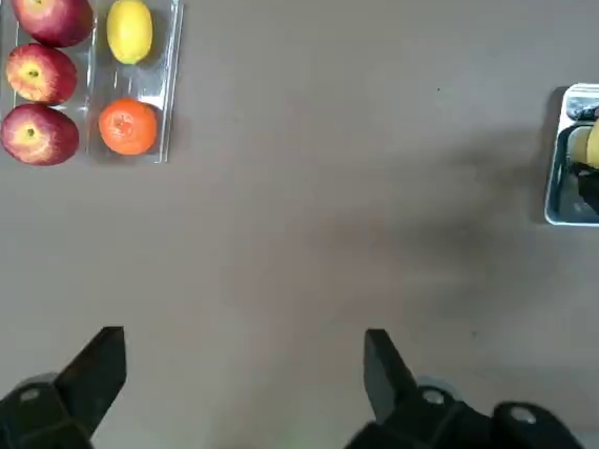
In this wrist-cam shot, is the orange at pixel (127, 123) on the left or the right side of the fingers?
left
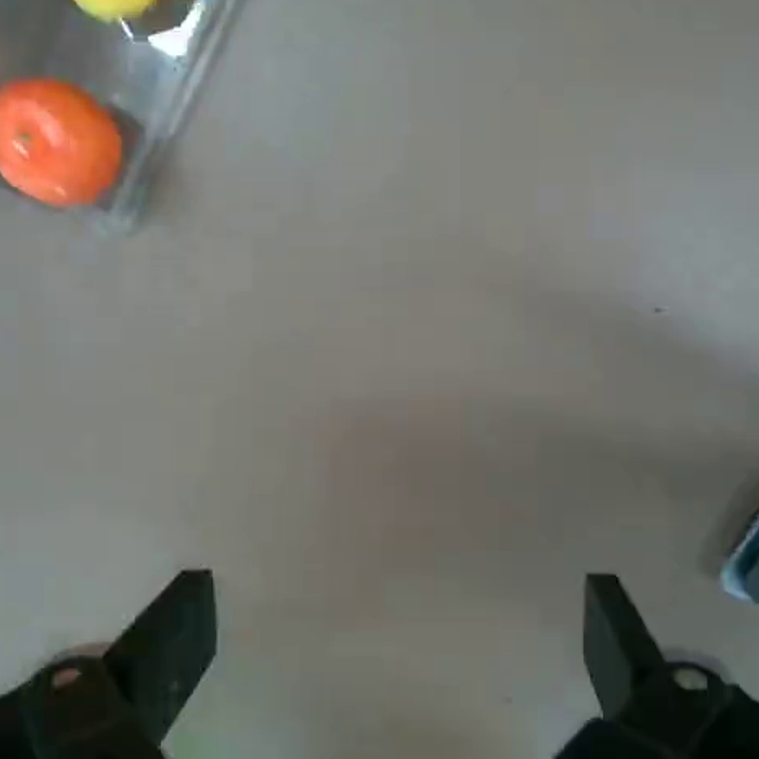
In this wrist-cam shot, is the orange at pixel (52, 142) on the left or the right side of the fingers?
left
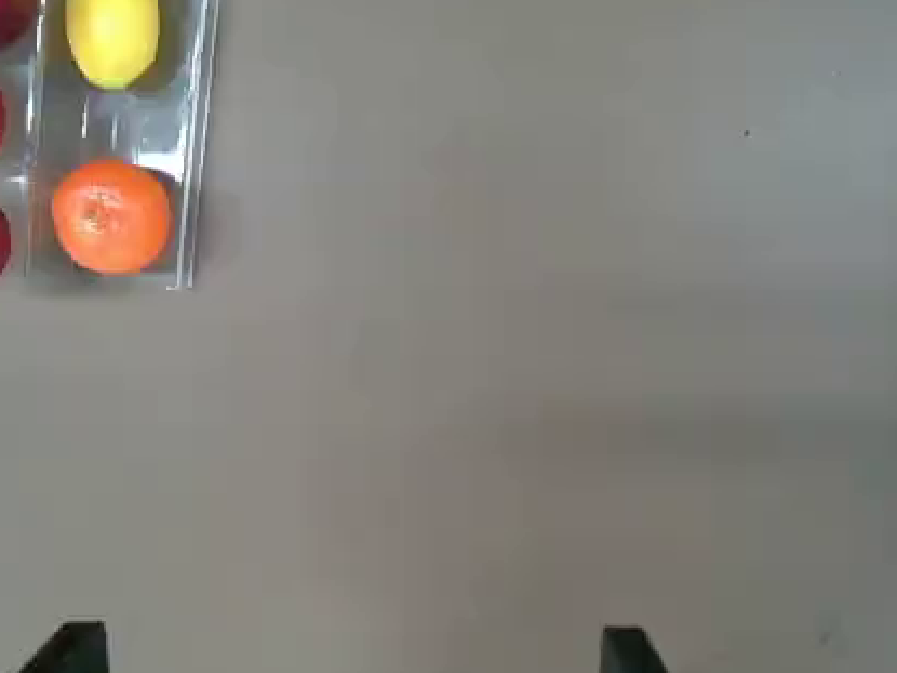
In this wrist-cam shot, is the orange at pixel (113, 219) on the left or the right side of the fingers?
left
